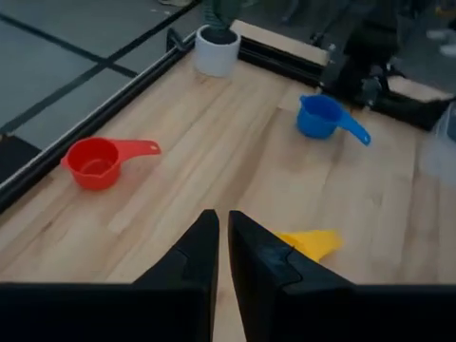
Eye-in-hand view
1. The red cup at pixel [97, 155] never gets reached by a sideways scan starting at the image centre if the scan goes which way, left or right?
Right.
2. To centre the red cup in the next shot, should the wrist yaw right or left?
Left.
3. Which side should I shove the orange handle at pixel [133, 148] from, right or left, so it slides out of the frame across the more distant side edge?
Left.
